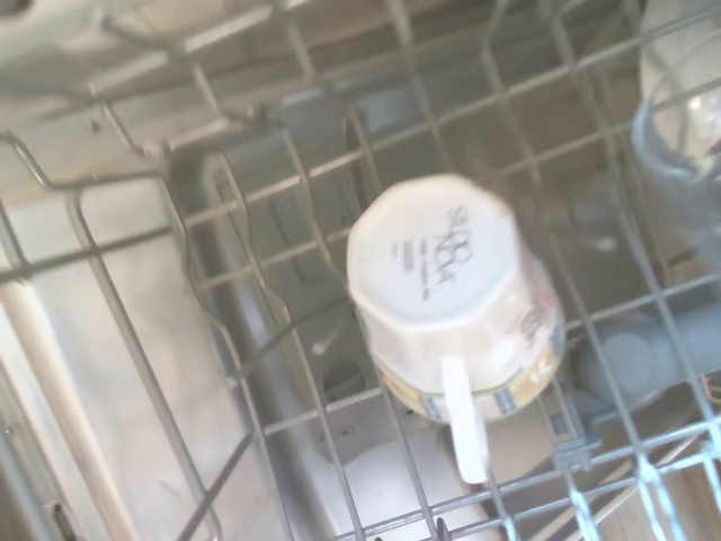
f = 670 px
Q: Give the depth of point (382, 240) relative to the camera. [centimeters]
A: 23.9 cm
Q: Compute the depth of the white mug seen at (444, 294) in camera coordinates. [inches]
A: 8.8 in
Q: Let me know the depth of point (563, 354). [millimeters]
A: 309 mm
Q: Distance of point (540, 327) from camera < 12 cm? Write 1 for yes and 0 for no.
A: 0
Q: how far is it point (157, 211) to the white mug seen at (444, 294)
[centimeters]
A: 25.0 cm
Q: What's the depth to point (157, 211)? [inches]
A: 16.3 in
